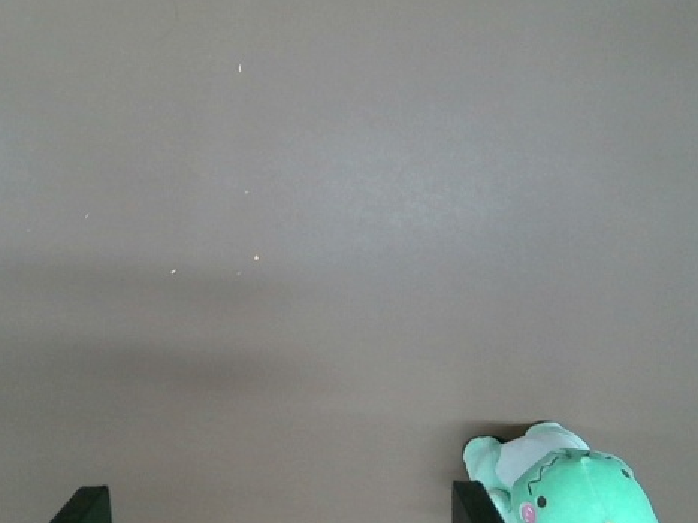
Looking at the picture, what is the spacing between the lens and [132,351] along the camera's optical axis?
1.816 ft

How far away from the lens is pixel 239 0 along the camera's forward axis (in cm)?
53.9

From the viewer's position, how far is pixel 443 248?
1.862ft

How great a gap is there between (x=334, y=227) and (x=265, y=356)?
0.14 m

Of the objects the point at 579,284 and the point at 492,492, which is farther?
the point at 579,284

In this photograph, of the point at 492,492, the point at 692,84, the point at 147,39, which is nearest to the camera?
the point at 492,492

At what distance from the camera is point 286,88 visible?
547mm

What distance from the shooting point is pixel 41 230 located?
21.28 inches

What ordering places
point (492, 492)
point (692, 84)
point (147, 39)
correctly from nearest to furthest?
point (492, 492) → point (147, 39) → point (692, 84)

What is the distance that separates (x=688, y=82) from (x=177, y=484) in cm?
63.4

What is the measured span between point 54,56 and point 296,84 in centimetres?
22.8

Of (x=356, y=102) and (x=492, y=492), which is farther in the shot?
(x=356, y=102)

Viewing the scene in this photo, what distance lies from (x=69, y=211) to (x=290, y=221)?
212 millimetres

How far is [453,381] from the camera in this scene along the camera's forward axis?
577mm

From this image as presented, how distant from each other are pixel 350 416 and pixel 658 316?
321mm

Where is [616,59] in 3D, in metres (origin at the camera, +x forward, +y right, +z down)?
(0.565, 0.253, -0.192)

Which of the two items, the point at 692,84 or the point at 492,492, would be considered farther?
the point at 692,84

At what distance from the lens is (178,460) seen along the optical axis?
563 millimetres

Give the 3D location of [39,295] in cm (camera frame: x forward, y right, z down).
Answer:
(54.4, -30.0, 3.3)

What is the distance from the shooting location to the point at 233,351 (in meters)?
0.56

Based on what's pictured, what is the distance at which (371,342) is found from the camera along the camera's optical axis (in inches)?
22.42

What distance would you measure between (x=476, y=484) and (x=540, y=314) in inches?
18.00

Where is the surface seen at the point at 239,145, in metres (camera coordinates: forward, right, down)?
(0.548, -0.104, -0.109)
